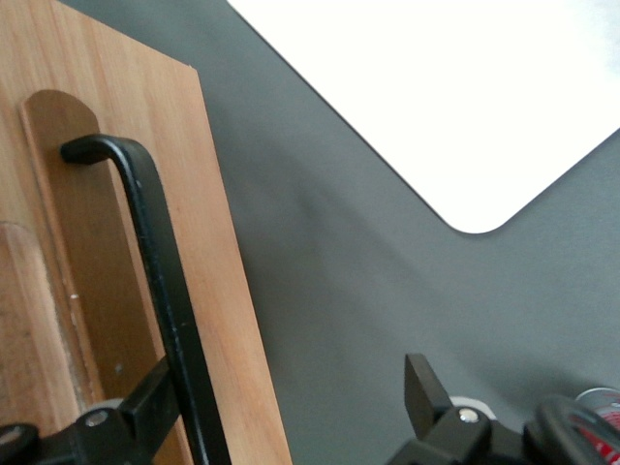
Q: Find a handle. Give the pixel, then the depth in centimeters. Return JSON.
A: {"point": [160, 263], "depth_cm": 12.7}
